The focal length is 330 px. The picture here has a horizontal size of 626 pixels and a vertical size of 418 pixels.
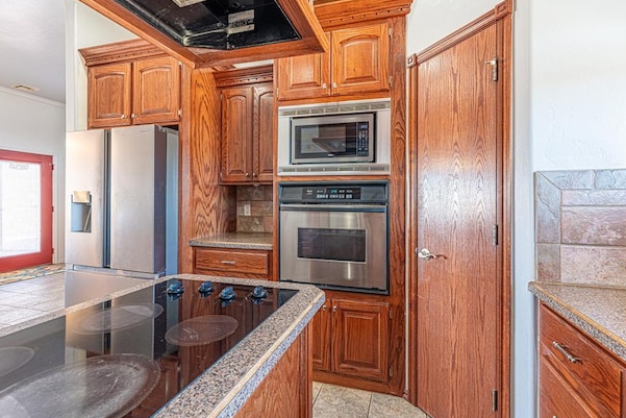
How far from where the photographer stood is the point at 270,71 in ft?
8.59

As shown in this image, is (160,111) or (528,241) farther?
(160,111)

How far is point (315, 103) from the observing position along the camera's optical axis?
2.25 metres

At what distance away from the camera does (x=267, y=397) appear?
31.4 inches

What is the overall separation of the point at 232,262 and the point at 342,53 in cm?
163

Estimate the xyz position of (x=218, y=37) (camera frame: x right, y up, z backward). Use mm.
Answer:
(-309, 559, -1058)

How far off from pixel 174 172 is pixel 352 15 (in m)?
1.69

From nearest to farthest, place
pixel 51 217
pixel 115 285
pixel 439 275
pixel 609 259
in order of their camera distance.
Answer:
pixel 609 259, pixel 439 275, pixel 115 285, pixel 51 217

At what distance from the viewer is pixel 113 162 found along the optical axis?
2.50 metres

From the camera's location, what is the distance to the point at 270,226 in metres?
2.96

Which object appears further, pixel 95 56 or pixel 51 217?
pixel 51 217

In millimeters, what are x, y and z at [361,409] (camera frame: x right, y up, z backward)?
(292, -1203, -1970)

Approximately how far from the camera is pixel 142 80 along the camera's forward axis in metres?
2.63

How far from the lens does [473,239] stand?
63.8 inches

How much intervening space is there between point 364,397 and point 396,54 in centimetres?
218

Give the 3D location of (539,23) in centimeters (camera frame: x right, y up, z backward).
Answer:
(91, 74, -134)

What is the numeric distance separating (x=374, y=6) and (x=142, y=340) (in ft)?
7.21

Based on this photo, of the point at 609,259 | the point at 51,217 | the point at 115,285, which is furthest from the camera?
the point at 51,217

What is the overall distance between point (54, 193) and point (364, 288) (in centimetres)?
604

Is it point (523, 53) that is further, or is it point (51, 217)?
point (51, 217)

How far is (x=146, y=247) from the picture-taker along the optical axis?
2408 millimetres

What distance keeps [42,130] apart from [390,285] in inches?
252

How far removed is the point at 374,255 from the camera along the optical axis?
6.91ft
